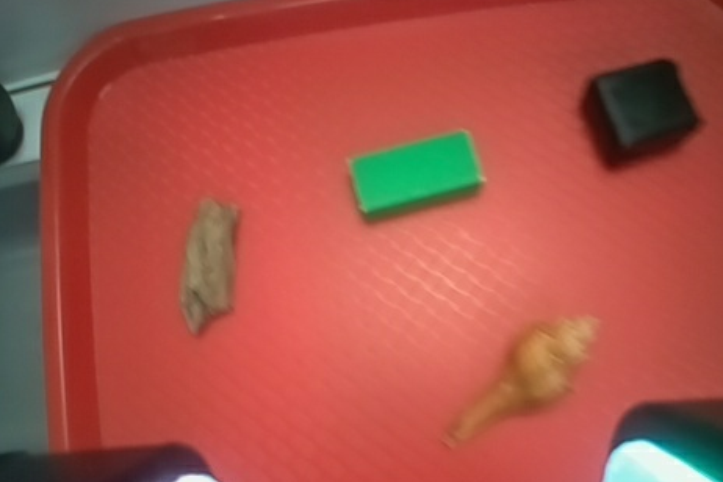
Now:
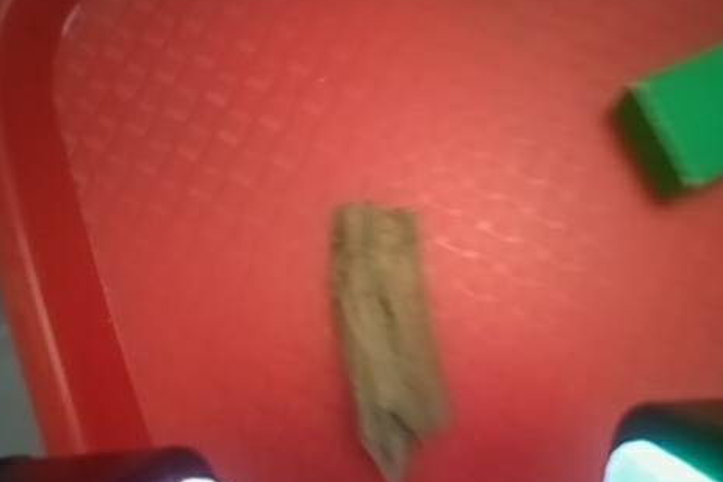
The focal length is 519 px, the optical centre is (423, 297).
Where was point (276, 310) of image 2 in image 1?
[164, 244]
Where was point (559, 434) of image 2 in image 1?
[284, 328]
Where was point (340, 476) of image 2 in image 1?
[173, 329]
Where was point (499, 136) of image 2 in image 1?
[292, 179]
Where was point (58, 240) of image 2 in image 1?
[73, 194]
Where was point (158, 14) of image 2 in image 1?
[147, 96]
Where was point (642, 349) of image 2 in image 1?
[337, 294]
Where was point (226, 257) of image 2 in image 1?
[147, 215]
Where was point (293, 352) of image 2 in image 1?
[166, 265]
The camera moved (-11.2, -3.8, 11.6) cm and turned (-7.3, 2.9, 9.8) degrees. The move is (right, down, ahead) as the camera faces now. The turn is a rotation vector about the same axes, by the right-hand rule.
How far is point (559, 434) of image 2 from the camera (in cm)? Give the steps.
Match in image 1: (284, 328)
Lens distortion: small
Corrected for the turn = (284, 328) rotated by (7.3, -2.9, -9.8) degrees = (258, 288)
Disparity in x = 258 - 559 = -301 px
Pixels from centre = 258 - 423 = -165 px
Depth = (focal length * move right - pixels from centre * move ahead) / disparity = (519 * (-11.2) - (-165) * 11.6) / (-301) = (-5812.8 - (-1914)) / (-301) = -3898.8 / (-301) = 13.0 cm
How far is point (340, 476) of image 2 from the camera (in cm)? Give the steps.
Match in image 1: (173, 329)
Lens distortion: small
Corrected for the turn = (173, 329) rotated by (7.3, -2.9, -9.8) degrees = (145, 308)
Disparity in x = 145 - 340 = -195 px
Pixels from centre = 145 - 423 = -278 px
Depth = (focal length * move right - pixels from centre * move ahead) / disparity = (519 * (-11.2) - (-278) * 11.6) / (-195) = (-5812.8 - (-3224.8)) / (-195) = -2588 / (-195) = 13.3 cm
